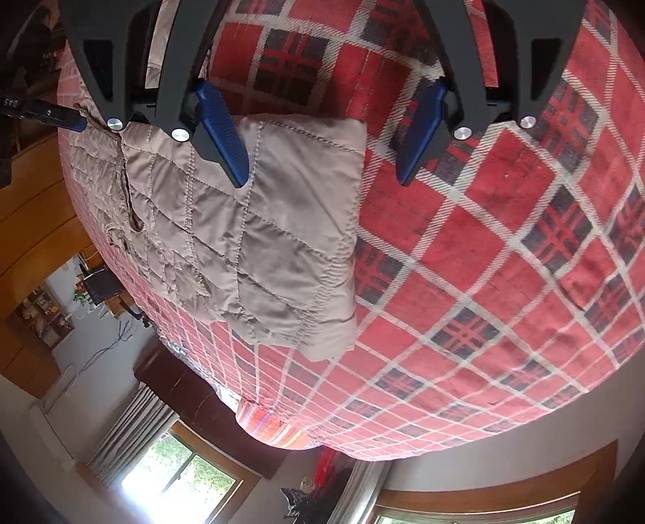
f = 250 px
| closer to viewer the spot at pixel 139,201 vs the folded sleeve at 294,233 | the folded sleeve at 294,233 |
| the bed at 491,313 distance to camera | 13.8cm |
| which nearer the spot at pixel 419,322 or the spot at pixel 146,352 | the spot at pixel 419,322 |
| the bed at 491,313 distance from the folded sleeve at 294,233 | 14.1cm |
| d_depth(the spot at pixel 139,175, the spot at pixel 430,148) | 7.6cm |
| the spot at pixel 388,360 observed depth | 20.6cm |
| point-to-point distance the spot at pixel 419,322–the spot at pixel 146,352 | 306.5cm |
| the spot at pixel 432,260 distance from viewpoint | 14.2cm |
